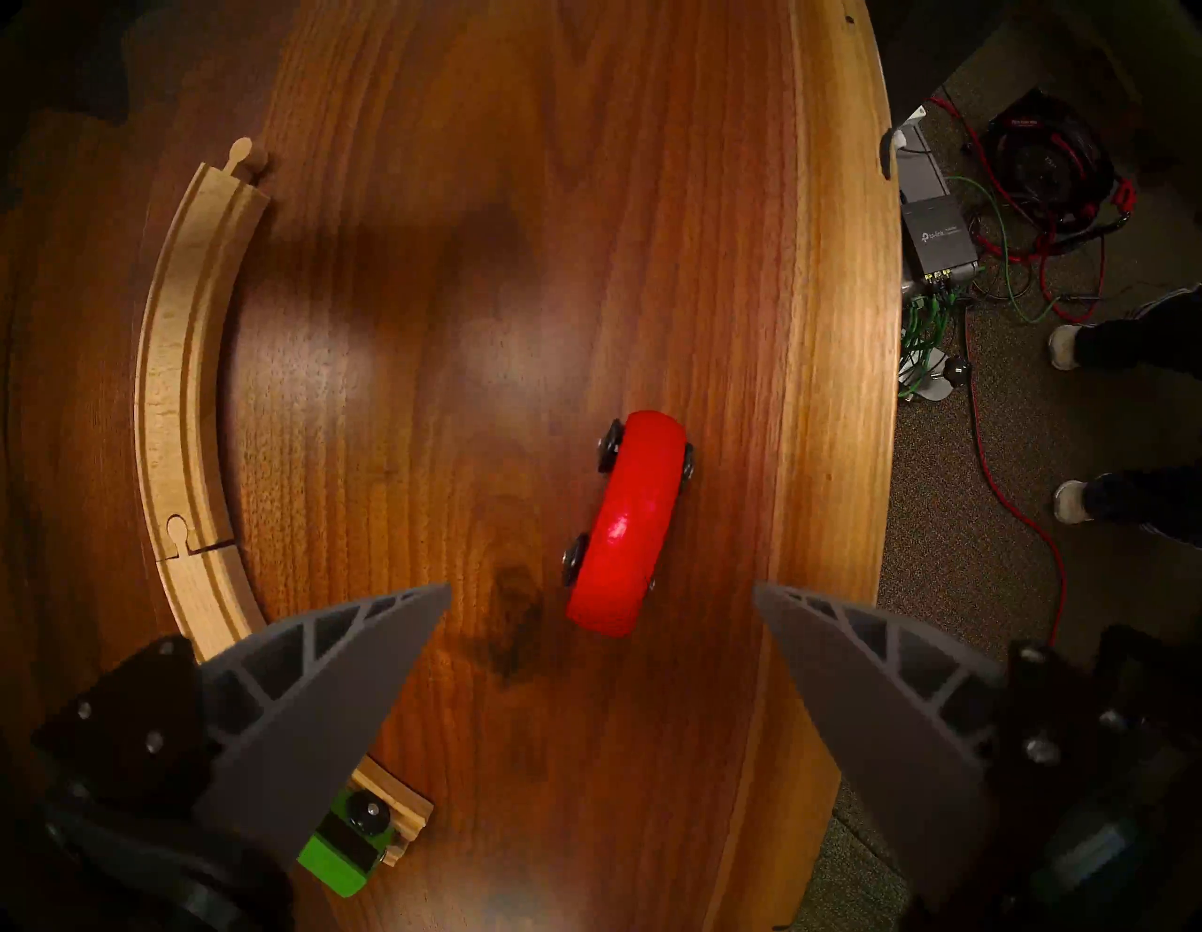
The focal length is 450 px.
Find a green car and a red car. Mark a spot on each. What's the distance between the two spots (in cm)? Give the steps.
Green car: at (341, 853), depth ≈ 13.8 cm
Red car: at (624, 521), depth ≈ 13.4 cm
Gap in the image plane ≈ 16.4 cm
Depth gap = 13.8 - 13.4 = 0.4 cm
Straight-line distance = sqrt(gap in the image plane^2 + depth gap^2) = sqrt(16.4^2 + 0.4^2) = 16.4 cm
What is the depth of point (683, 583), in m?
0.172
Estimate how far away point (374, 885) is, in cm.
18.7
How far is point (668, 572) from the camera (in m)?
0.172
